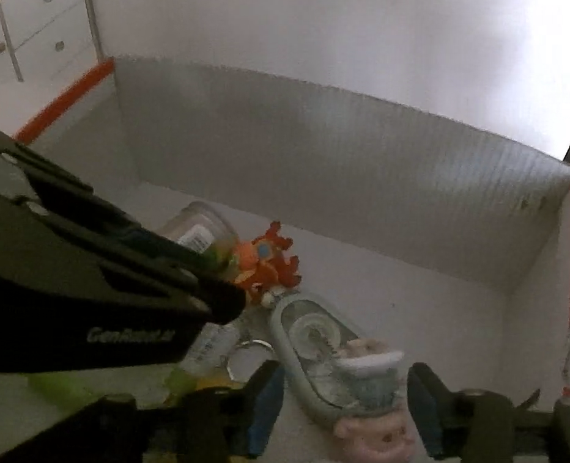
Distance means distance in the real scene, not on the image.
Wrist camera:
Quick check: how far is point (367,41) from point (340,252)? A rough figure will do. ~31 in
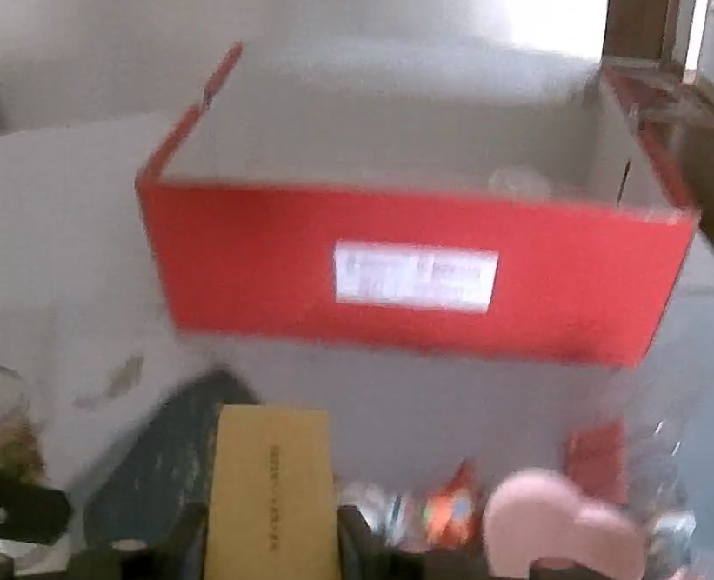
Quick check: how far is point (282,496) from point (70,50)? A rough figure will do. ~48 in
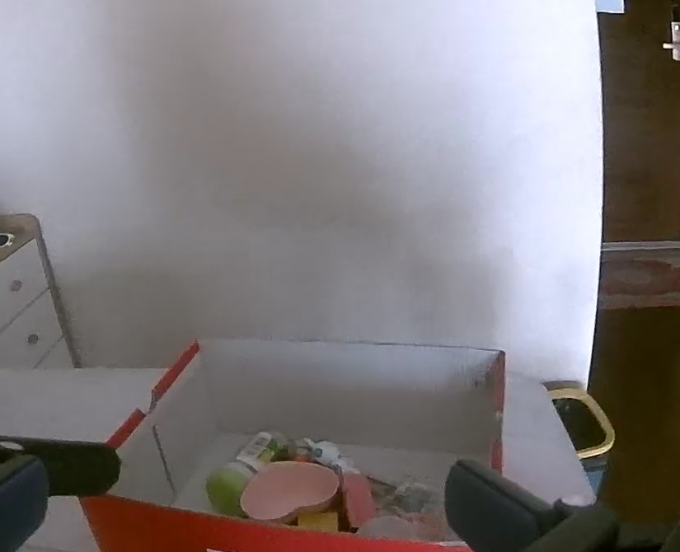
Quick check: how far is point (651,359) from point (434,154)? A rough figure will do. ~49 in
